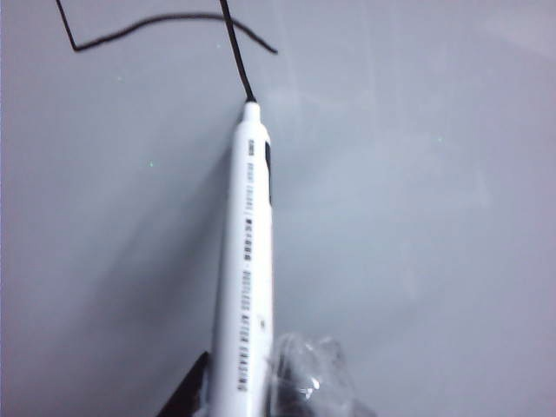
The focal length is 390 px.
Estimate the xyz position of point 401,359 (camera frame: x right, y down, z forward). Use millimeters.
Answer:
(67, 85, 223)

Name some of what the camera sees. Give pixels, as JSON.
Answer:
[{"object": "marker pen", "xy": [248, 260]}]

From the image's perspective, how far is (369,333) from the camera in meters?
0.216

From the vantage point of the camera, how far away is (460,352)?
8.35 inches

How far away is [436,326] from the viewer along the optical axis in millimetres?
205

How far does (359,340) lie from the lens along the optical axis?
0.220 metres

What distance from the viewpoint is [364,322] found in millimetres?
212

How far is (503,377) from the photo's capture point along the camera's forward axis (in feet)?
0.709

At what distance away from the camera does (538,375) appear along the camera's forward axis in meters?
0.211

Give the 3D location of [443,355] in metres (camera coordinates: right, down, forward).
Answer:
(0.087, 0.081, 0.215)

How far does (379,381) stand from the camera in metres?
0.237
